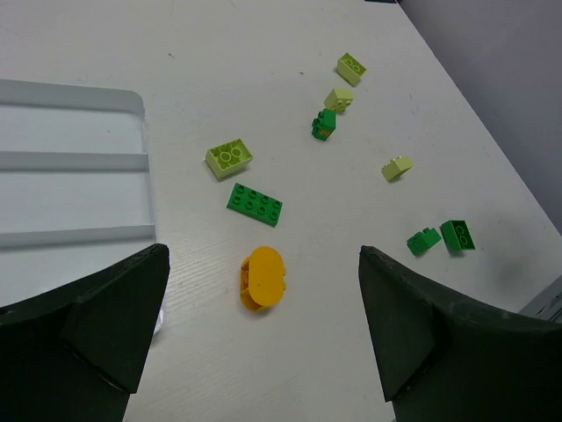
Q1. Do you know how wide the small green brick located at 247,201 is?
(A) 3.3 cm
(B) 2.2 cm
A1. (A)

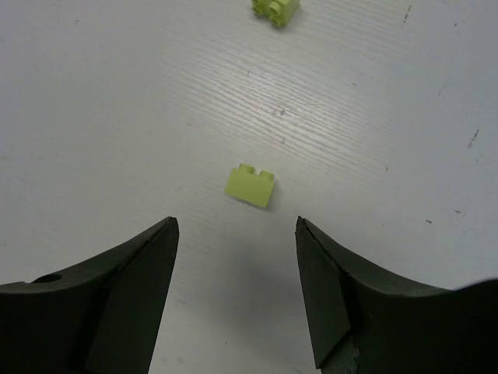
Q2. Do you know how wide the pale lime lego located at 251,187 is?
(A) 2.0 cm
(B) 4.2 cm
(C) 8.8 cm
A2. (A)

